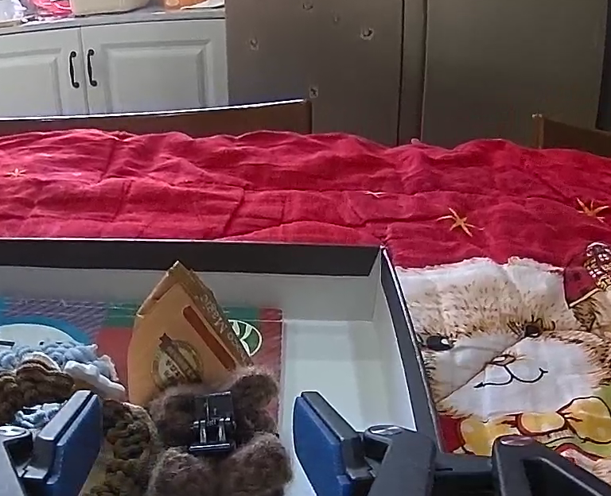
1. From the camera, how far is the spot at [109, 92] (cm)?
The depth is 166 cm.
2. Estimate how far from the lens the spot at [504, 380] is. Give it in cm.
About 25 cm from the camera.
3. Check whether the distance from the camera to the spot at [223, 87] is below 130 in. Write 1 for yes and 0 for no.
1
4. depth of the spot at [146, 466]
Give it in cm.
Estimated at 18 cm.
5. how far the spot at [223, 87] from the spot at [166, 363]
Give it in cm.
Looks like 155 cm.
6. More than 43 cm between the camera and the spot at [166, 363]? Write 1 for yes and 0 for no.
0
